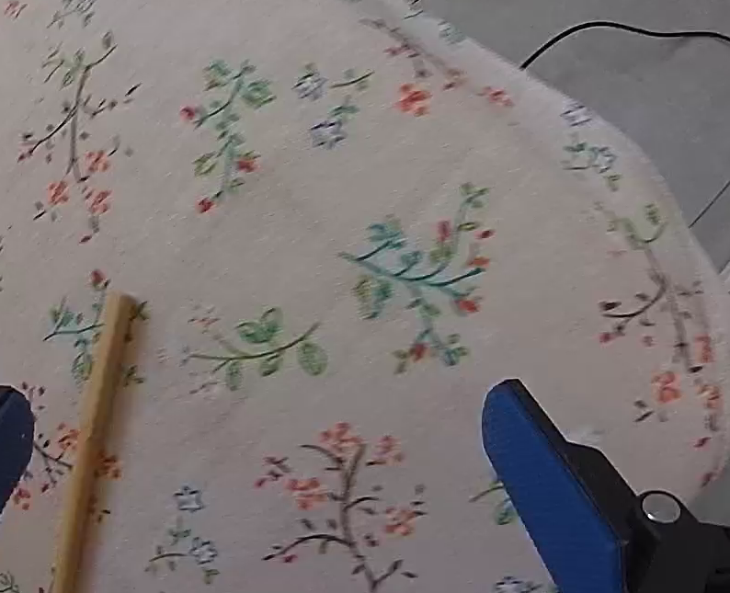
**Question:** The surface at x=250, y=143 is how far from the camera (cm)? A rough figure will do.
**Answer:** 18 centimetres

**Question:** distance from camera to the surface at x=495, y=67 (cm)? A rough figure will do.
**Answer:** 20 centimetres

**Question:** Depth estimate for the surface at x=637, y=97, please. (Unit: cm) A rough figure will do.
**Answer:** 42 centimetres

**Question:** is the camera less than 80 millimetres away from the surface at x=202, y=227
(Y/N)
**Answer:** N

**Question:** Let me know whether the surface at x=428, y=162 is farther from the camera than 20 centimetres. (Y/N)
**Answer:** N

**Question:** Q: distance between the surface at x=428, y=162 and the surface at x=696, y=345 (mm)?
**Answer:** 104 millimetres

